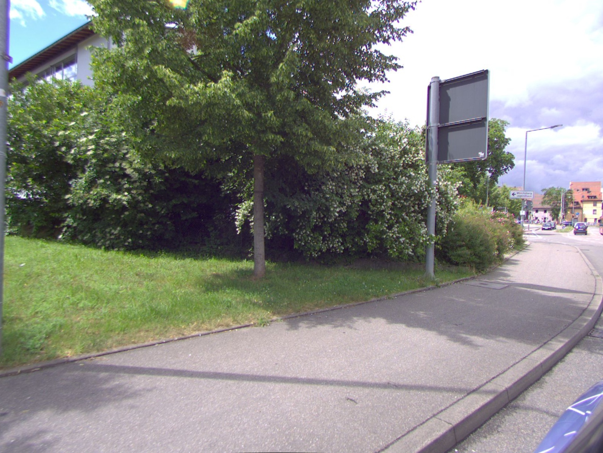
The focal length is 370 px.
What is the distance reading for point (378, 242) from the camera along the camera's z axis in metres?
10.4

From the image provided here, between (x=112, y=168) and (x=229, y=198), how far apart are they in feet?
11.4

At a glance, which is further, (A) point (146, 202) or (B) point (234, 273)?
(A) point (146, 202)

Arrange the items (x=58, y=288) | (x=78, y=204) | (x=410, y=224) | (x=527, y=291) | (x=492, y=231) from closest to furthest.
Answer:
(x=58, y=288) < (x=527, y=291) < (x=410, y=224) < (x=78, y=204) < (x=492, y=231)

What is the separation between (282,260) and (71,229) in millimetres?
7311

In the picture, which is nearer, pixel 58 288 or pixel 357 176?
pixel 58 288

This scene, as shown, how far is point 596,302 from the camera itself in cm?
721

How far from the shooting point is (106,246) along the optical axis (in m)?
10.6

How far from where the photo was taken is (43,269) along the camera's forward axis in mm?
6981

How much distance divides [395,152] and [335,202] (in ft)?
8.38

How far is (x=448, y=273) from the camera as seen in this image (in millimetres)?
9186

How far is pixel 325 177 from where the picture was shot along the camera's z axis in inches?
345

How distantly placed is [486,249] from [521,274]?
3.66 ft

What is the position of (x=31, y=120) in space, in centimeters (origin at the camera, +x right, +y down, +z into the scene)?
(-786, -298, 1044)

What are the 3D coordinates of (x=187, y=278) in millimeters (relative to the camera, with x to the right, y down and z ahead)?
(-2204, 961, 7103)

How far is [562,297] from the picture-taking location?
24.7 ft

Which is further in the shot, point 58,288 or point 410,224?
point 410,224

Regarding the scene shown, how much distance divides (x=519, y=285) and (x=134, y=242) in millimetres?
10014

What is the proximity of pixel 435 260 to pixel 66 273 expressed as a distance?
8.87 m

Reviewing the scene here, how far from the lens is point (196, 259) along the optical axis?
1017 cm

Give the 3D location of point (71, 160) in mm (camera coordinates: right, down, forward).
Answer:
(-6672, -1836, 10471)

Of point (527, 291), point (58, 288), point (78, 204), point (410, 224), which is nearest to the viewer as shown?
point (58, 288)

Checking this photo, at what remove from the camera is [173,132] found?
7381mm
